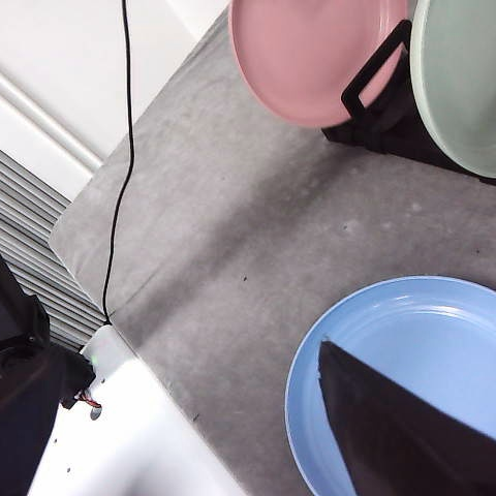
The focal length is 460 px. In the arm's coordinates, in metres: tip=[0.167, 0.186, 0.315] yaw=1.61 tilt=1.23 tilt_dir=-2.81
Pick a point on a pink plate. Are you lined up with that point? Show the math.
Pink plate: pixel (300, 49)
Where the gripper would land, going straight down: below the picture
Error right in the picture ≈ 0.025 m
Error up in the picture ≈ 0.414 m
Picture right, in the arm's axes = (cos(yaw), sin(yaw)) = (cos(1.61), sin(1.61)) = (-0.039, 0.999)
Picture up, in the arm's axes = (-sin(yaw), cos(yaw)) = (-0.999, -0.039)
Move = error right × picture right + error up × picture up = 0.025 × (-0.039, 0.999) + 0.414 × (-0.999, -0.039) = (-0.415, 0.009) m
Target = tip + move = (0.167, 0.186) + (-0.415, 0.009) = (-0.248, 0.195) m
Length of the move = √((-0.415)² + 0.009²) = 0.415 m
Lined up (within 0.02 m)? 0.415 ≥ 0.02, so no
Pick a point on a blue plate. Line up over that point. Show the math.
Blue plate: pixel (435, 333)
Where the gripper would land, going straight down: below the picture
Error right in the picture ≈ 0.027 m
Error up in the picture ≈ 0.140 m
Picture right, in the arm's axes = (cos(yaw), sin(yaw)) = (cos(1.61), sin(1.61)) = (-0.039, 0.999)
Picture up, in the arm's axes = (-sin(yaw), cos(yaw)) = (-0.999, -0.039)
Move = error right × picture right + error up × picture up = 0.027 × (-0.039, 0.999) + 0.140 × (-0.999, -0.039) = (-0.141, 0.022) m
Target = tip + move = (0.167, 0.186) + (-0.141, 0.022) = (0.026, 0.208) m
Length of the move = √((-0.141)² + 0.022²) = 0.143 m
Lined up before moving (within 0.02 m)? 0.143 ≥ 0.02, so no
